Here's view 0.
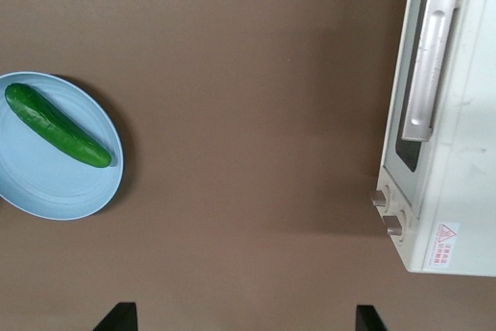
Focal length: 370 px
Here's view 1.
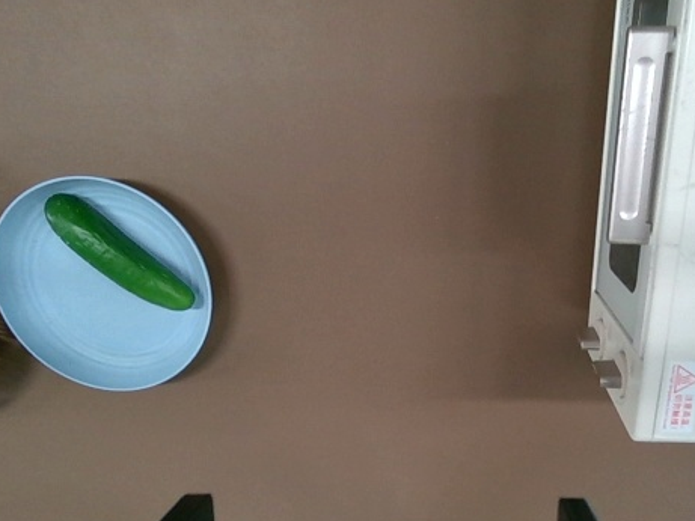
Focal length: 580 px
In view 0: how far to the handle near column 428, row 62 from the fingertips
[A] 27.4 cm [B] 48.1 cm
A

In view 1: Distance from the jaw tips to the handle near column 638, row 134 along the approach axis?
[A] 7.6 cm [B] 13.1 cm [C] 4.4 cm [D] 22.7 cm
D

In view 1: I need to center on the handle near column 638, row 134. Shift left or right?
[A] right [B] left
A

